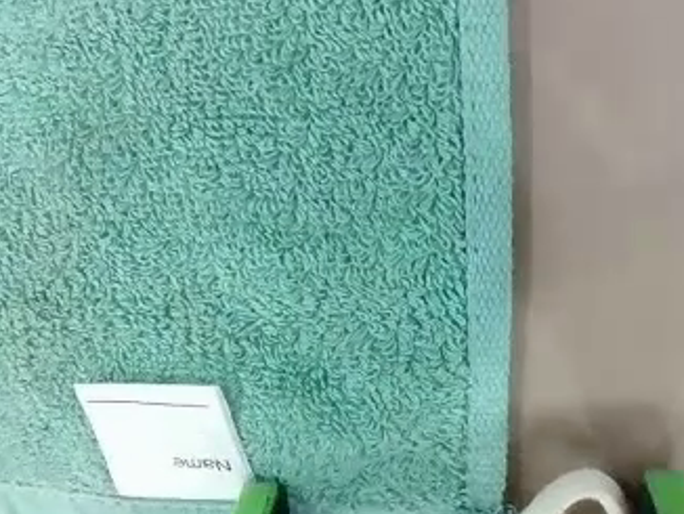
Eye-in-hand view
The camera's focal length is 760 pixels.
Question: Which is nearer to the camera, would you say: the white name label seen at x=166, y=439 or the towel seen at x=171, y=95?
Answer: The towel.

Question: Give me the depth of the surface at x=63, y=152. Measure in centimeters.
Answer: 13.6 centimetres.

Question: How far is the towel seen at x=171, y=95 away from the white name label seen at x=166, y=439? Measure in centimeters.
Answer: 6.9 centimetres.

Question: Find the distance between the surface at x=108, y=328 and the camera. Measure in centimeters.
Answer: 14.5 centimetres.

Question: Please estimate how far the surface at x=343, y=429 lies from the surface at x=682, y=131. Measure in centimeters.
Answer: 8.3 centimetres.

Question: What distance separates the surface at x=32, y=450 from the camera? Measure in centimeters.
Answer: 16.1 centimetres.

